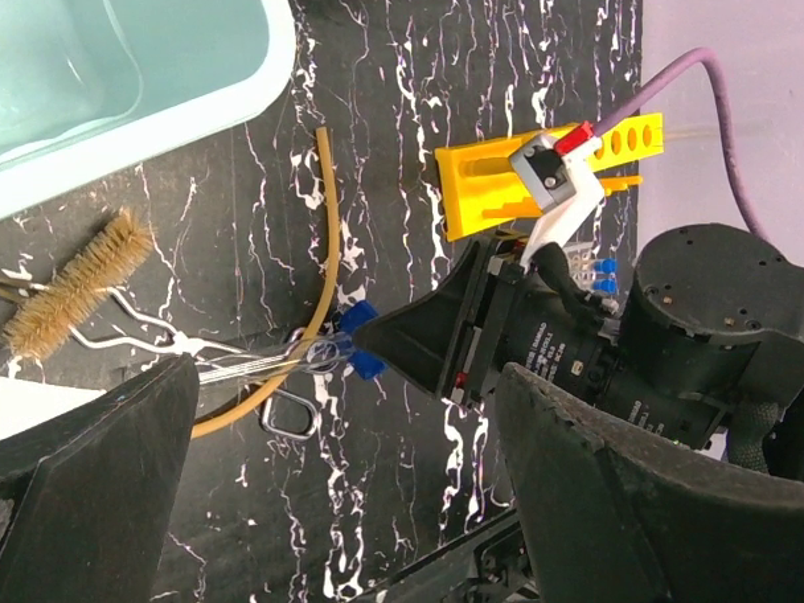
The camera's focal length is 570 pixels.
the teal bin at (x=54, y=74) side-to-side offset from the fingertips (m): 0.147 left
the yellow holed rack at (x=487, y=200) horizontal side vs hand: right
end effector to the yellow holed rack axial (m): 0.307
